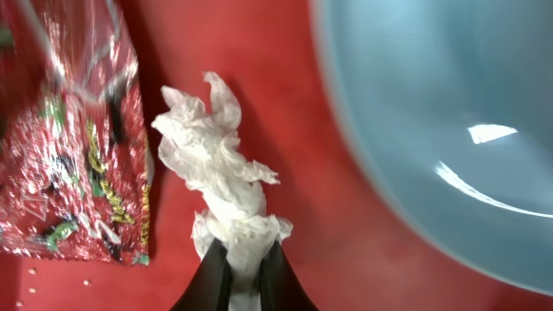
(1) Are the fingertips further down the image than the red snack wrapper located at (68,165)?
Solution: yes
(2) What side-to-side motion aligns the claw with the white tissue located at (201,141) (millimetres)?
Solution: left by 12 mm
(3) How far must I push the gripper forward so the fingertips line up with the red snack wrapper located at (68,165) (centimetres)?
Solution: approx. 1.7 cm
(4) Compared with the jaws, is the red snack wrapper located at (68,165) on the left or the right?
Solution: left
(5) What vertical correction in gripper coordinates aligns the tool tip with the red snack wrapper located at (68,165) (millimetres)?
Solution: up by 20 mm
